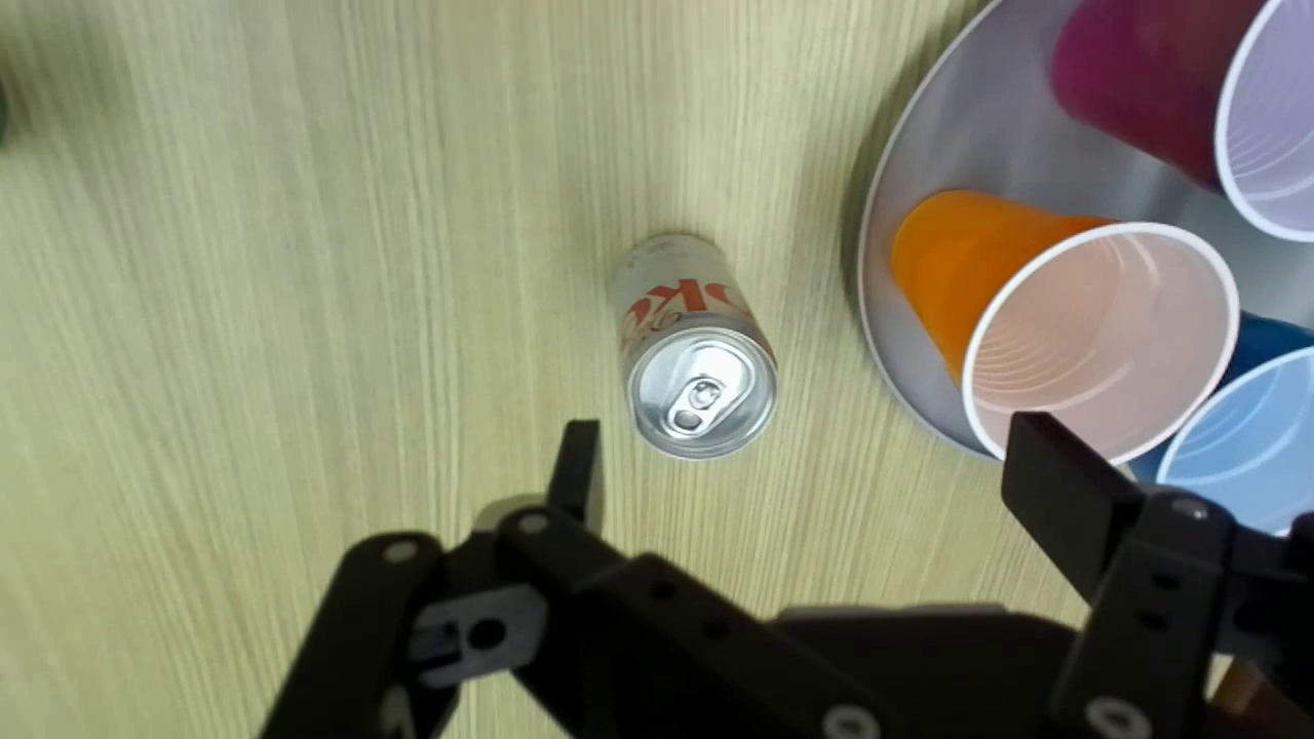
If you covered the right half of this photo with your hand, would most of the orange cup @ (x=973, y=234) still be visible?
no
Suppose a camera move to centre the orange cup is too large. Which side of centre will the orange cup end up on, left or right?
left
